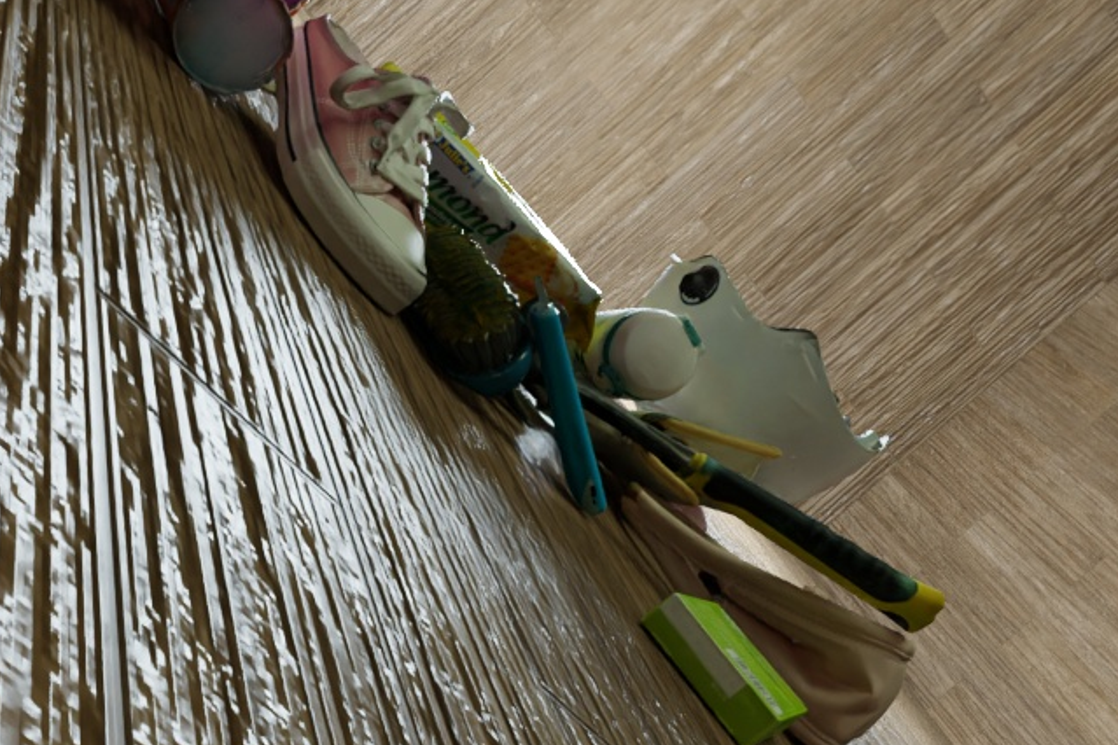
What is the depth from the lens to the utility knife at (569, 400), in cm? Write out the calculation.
Opposite edges: (539, 289), (594, 515)
Physical size across the line of sight ≈ 13.4 cm
Apparent size = sqrt((594 - 539)^2 + (515 - 289)^2) = 233 px
Focal length ≈ 1610 px
Depth = focal length * physical size / apparent size = 1610 * 13.4 / 233 = 92.6 cm
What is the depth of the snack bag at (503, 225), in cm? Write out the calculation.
Opposite edges: (431, 145), (586, 349)
Physical size across the line of sight ≈ 18.1 cm
Apparent size = sqrt((586 - 431)^2 + (349 - 145)^2) = 256 px
Depth = focal length * physical size / apparent size = 1610 * 18.1 / 256 = 113.8 cm
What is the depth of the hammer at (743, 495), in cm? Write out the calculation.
Opposite edges: (546, 384), (932, 620)
Physical size across the line of sight ≈ 28.3 cm
Apparent size = sqrt((932 - 546)^2 + (620 - 384)^2) = 452 px
Depth = focal length * physical size / apparent size = 1610 * 28.3 / 452 = 100.8 cm
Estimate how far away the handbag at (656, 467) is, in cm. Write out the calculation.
Opposite edges: (532, 406), (710, 467)
Physical size across the line of sight ≈ 14.0 cm
Apparent size = sqrt((710 - 532)^2 + (467 - 406)^2) = 188 px
Depth = focal length * physical size / apparent size = 1610 * 14.0 / 188 = 119.9 cm
